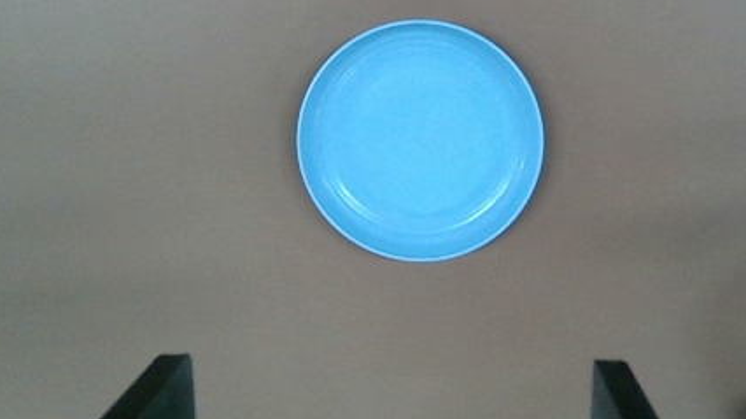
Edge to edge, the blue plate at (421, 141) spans 19.8 cm.
